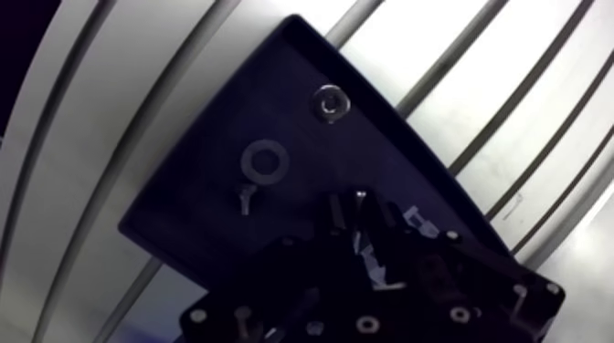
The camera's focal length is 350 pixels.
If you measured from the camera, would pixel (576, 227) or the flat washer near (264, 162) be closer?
Going with the flat washer near (264, 162).
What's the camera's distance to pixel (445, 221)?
19.3 cm, roughly.
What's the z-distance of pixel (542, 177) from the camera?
Somewhere near 19.5 cm.
